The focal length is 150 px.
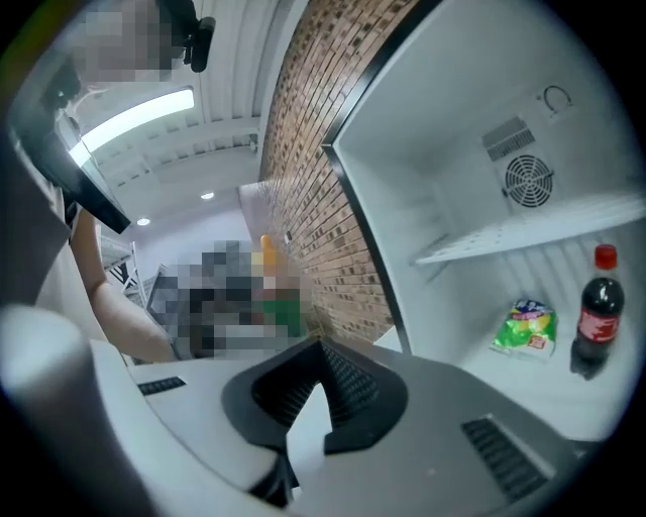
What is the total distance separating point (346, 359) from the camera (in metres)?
0.07

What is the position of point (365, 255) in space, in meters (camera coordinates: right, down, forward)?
(0.205, -0.016, 0.696)

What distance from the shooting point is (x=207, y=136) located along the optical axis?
111.6 centimetres

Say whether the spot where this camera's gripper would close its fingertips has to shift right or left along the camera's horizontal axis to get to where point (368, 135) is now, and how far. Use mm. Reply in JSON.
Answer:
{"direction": "right", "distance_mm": 70}

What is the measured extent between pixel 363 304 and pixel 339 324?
19.14 inches

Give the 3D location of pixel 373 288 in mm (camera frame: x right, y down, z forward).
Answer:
(257, 142, 724)

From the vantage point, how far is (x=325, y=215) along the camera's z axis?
856 mm

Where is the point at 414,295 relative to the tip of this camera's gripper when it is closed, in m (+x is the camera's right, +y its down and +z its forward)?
(0.139, -0.002, 0.090)

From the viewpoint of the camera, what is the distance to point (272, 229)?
2.02 metres

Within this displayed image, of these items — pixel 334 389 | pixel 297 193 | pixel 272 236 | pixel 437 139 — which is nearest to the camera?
pixel 334 389

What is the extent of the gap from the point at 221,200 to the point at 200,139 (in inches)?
171.32

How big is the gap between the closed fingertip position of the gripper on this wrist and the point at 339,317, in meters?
1.15

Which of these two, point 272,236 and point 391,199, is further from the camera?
point 272,236

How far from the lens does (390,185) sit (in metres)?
0.20

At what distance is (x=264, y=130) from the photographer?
1.24 metres

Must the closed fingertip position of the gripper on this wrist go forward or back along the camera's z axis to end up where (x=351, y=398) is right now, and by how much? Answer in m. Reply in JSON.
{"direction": "back", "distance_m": 0.038}

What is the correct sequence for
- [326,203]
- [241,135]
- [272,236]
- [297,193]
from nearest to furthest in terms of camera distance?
[326,203] < [297,193] < [241,135] < [272,236]

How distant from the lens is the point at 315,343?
9.4 cm

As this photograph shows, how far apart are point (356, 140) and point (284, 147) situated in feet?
3.59

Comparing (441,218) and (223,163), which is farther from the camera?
(223,163)

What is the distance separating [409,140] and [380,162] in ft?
0.21

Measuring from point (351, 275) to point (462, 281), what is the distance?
626 mm

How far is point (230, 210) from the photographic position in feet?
15.65

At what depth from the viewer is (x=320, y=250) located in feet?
3.48

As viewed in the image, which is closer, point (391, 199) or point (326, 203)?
point (391, 199)

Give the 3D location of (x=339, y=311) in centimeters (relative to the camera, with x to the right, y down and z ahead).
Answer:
(13.6, 40.0, 113.3)

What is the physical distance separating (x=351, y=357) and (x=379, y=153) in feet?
0.85
